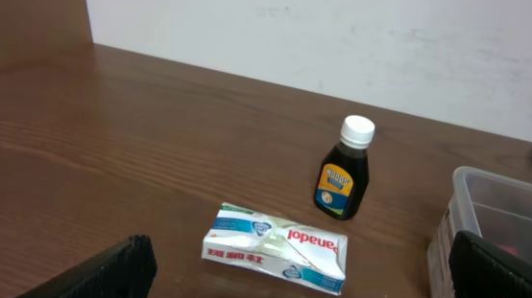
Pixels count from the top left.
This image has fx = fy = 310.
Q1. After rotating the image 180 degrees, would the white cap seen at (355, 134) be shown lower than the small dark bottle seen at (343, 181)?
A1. yes

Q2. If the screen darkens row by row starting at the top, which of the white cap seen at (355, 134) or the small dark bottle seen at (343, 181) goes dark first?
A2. the white cap

